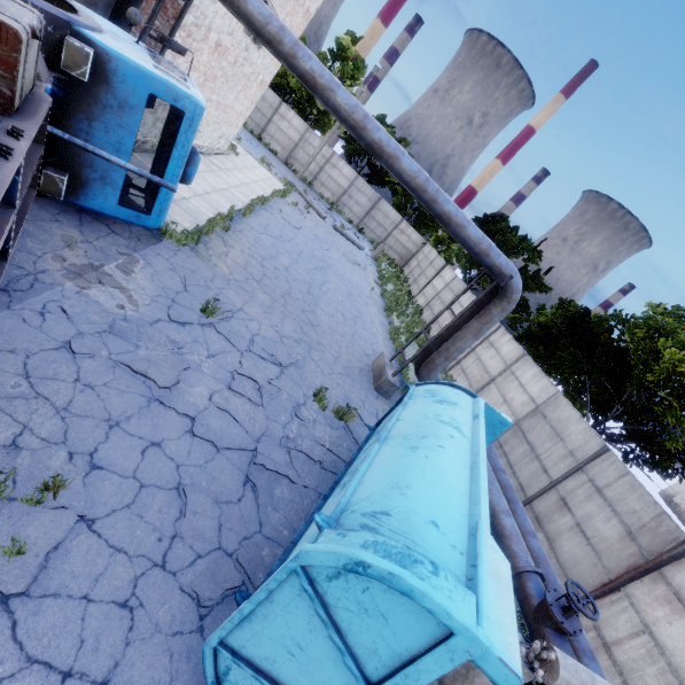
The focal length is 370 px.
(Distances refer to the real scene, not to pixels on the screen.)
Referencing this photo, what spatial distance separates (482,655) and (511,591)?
780 millimetres

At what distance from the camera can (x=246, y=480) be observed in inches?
225

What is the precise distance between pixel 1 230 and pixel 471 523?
18.2ft

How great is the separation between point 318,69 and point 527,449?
41.5 ft

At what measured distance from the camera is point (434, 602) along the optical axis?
100 inches

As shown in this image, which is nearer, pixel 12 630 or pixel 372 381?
pixel 12 630

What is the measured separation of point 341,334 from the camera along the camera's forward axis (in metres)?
12.9

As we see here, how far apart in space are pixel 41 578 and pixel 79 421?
177 centimetres

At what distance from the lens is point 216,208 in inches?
519

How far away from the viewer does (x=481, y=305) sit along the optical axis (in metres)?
11.3

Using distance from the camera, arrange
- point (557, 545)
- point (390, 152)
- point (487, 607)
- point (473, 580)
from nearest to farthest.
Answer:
point (487, 607)
point (473, 580)
point (390, 152)
point (557, 545)

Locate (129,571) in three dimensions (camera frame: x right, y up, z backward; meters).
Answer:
(-2.22, -2.39, -3.88)

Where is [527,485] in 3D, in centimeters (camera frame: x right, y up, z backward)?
(593, -459, -1169)

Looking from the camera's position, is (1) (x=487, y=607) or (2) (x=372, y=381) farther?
(2) (x=372, y=381)

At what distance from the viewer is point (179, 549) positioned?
4373mm

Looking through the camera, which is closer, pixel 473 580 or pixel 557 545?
pixel 473 580

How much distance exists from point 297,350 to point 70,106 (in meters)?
6.39

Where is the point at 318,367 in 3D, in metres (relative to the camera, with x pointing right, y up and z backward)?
(-0.64, -0.68, -9.99)

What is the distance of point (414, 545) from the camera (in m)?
3.14

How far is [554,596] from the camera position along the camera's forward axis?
22.0 ft

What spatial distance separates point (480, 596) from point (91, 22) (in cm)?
933

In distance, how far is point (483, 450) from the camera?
5.37 metres

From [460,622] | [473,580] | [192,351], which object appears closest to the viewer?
[460,622]
